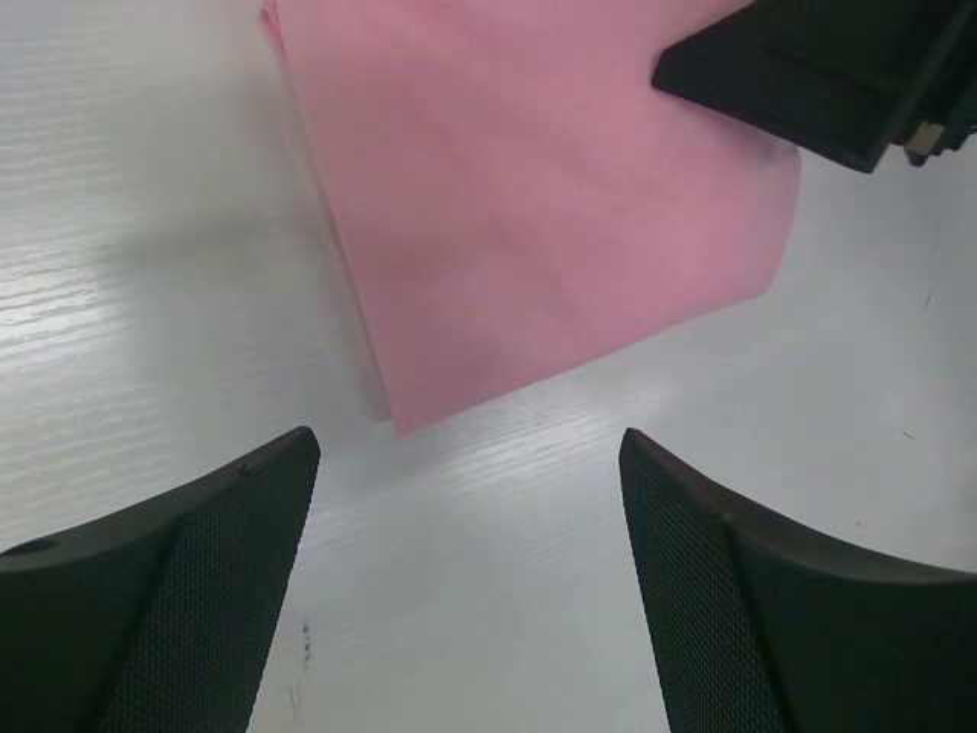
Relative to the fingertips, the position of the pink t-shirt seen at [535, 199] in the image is higher.
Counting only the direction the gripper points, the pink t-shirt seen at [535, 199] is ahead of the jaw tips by 12.3 cm.
